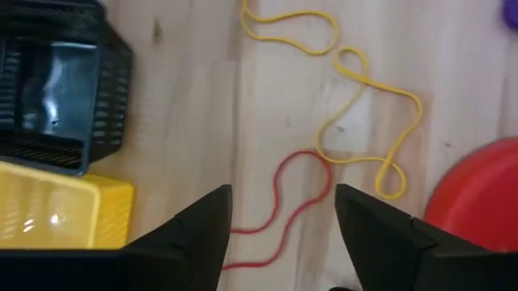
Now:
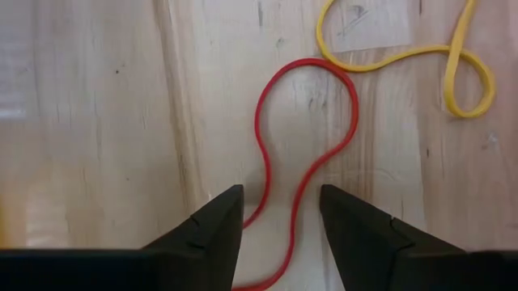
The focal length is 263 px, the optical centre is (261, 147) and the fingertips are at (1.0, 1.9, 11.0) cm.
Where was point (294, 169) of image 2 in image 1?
[291, 205]
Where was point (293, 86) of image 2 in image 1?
[298, 162]
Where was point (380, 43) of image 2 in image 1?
[349, 149]
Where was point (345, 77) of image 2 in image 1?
[326, 164]
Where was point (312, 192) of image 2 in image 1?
[299, 219]
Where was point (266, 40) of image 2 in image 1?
[289, 134]
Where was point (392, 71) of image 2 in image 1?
[352, 166]
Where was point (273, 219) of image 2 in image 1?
[275, 228]
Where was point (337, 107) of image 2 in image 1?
[319, 179]
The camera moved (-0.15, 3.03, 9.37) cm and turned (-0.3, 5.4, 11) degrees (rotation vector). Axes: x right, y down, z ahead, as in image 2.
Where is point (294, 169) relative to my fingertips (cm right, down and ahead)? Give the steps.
In image 1: (291, 205)
Lens distortion: small
Without the rotation = (291, 205) rotated by (0.3, -5.4, -11) degrees = (276, 199)
Shift in y = 199 - 169 = 30 px
Pixels from centre = 199 - 147 = 52 px
Depth = (focal length * move down - pixels from centre * move ahead) / shift = (263 * 3.03 - 52 * 9.37) / 30 = (796.89 - 487.24) / 30 = 309.65 / 30 = 10.3 cm
Right of the camera = (x - centre x) * depth / focal length = (294 - 261) * 10.3 / 263 = 1.3 cm
Down from the camera = (y - centre y) * depth / focal length = (169 - 147) * 10.3 / 263 = 0.9 cm
Offset = (right, down, depth) - fingertips = (1.3, 0.9, 10.3) - (1.0, 1.9, 11.0) = (0.3, -1.0, -0.7) cm
Would the fingertips close on that exact spot? maybe
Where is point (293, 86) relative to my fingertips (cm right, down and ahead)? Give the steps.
In image 1: (298, 162)
Lens distortion: small
Without the rotation = (298, 162) rotated by (0.3, -5.4, -11) degrees = (275, 156)
Shift in y = 156 - 86 = 70 px
Pixels from centre = 156 - 147 = 9 px
Depth = (focal length * move down - pixels from centre * move ahead) / shift = (263 * 3.03 - 9 * 9.37) / 70 = (796.89 - 84.33) / 70 = 712.56 / 70 = 10.2 cm
Right of the camera = (x - centre x) * depth / focal length = (293 - 261) * 10.2 / 263 = 1.2 cm
Down from the camera = (y - centre y) * depth / focal length = (86 - 147) * 10.2 / 263 = -2.4 cm
Offset = (right, down, depth) - fingertips = (1.2, -2.4, 10.2) - (1.0, 1.9, 11.0) = (0.2, -4.3, -0.8) cm
Would the fingertips close on that exact spot? no
